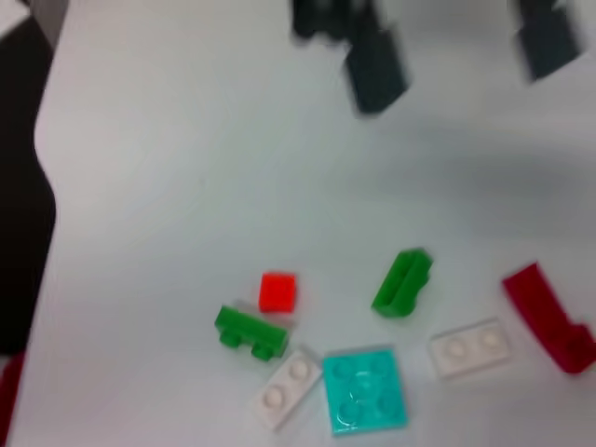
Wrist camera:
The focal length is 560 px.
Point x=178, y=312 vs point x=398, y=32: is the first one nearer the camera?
Yes
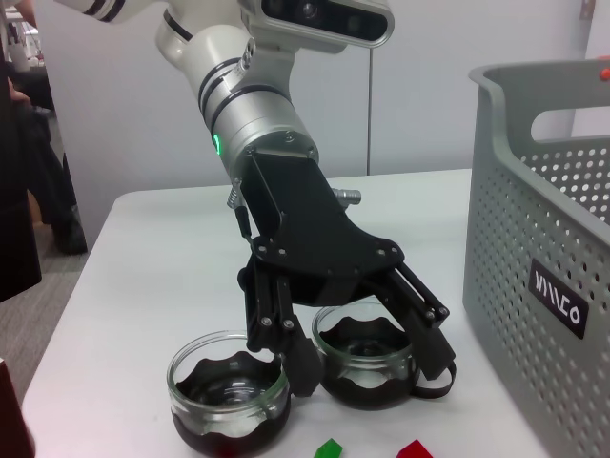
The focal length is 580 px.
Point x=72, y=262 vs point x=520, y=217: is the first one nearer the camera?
No
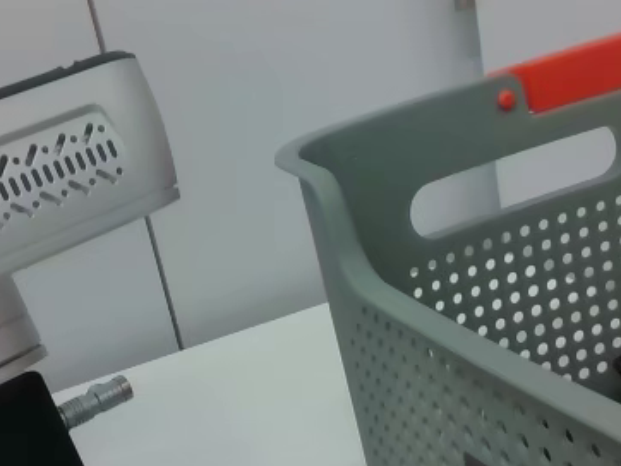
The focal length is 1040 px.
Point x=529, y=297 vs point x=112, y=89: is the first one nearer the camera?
No
